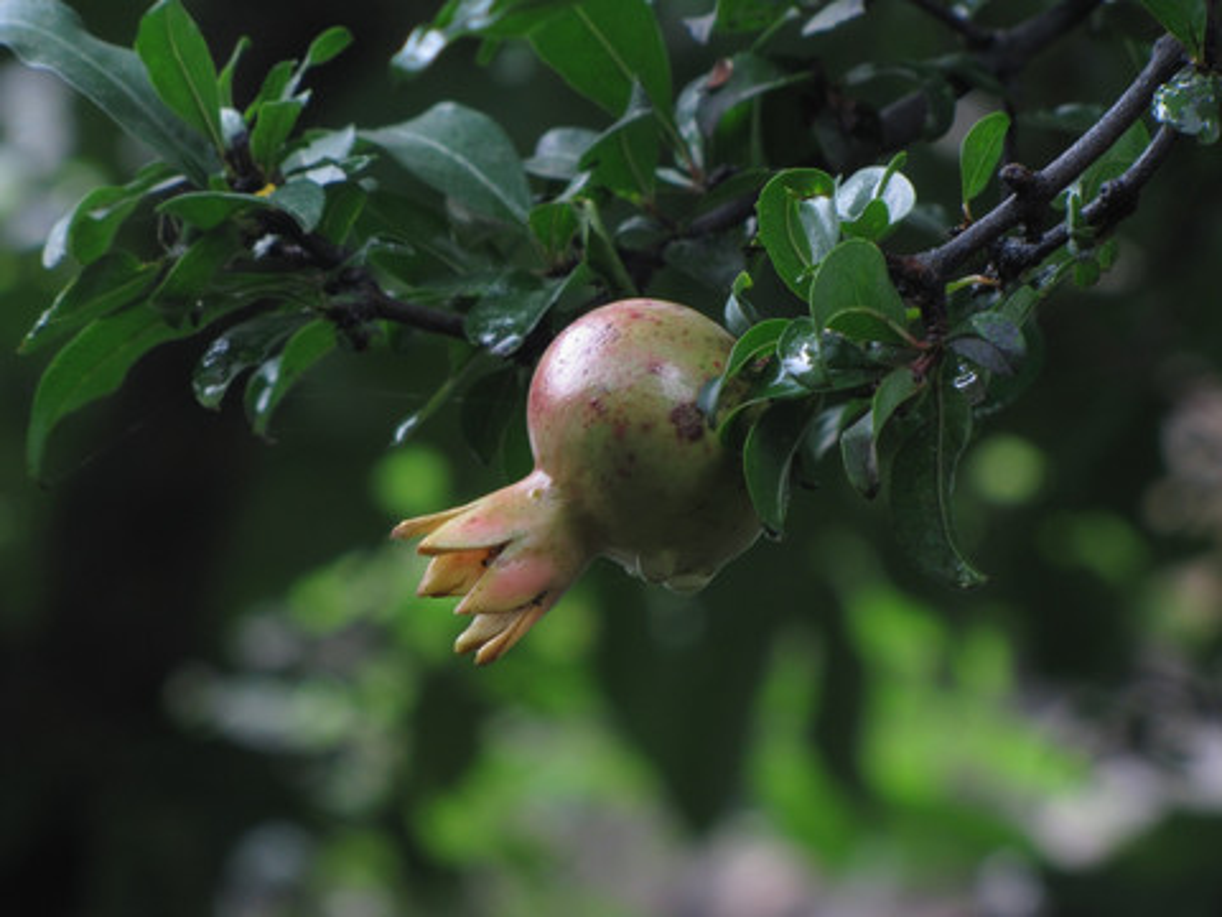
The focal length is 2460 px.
Looking at this photo, is pixel (x=1169, y=70) farther from the camera than pixel (x=739, y=108)? -> no
Can you tell how far the green leaf at (x=933, y=485) is from the camera? -> 47.3 centimetres
Can you tell me which is farther away, pixel (x=217, y=128) or pixel (x=999, y=342)? -> pixel (x=217, y=128)
How far is the pomegranate fruit at (x=599, y=477) from where the picture was taken? -> 47.6 centimetres
Length of the straight line joining pixel (x=217, y=128) and the green leaf at (x=933, y=485)? -> 18.2 centimetres
Distance of the pomegranate fruit at (x=599, y=477) relative to pixel (x=999, y=342)? -> 8.1 centimetres
